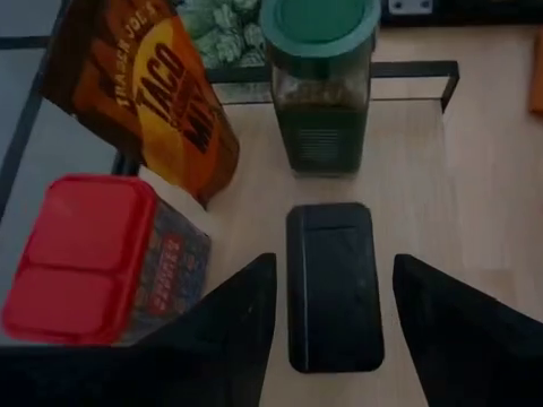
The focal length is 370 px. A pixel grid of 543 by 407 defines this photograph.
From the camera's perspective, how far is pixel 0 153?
1447 mm

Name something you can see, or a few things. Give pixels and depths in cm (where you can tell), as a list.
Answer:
- red box (103, 259): 12.9 cm
- dark tin (334, 286)
- green-lidded jar (320, 79): 13.5 cm

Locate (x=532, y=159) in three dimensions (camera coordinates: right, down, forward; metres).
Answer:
(0.254, -0.043, 0.335)

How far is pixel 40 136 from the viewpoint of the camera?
4.751 feet

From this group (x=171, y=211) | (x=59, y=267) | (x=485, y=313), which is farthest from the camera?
(x=171, y=211)

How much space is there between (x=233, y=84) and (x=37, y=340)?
15.8 centimetres

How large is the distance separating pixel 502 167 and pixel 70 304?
1.202 feet

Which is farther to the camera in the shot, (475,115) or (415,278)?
(475,115)

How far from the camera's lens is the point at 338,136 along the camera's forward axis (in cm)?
16.8

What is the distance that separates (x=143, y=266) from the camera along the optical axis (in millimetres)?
137

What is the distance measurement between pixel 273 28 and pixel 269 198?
0.314ft

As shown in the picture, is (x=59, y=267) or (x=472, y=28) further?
(x=472, y=28)

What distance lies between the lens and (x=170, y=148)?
0.166 m

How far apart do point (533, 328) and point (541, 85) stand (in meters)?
0.402

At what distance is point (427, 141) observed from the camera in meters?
0.204

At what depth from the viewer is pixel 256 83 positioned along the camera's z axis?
0.217 meters

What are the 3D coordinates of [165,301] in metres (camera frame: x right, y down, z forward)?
(-0.044, 0.041, 0.158)

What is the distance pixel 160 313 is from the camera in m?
0.154
